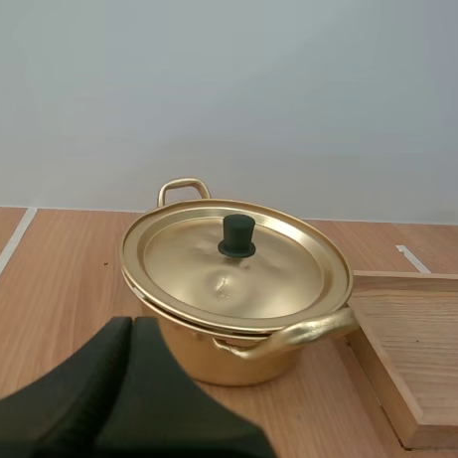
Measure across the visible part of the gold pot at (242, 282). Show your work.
Real size: about 18.7 cm
Edge pixels: (176, 179), (295, 362)
Size in pixels = sqrt((295 - 176)^2 + (362 - 179)^2) = 218 px
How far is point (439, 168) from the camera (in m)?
0.476
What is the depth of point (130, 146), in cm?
45.3
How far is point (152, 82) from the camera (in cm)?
41.6
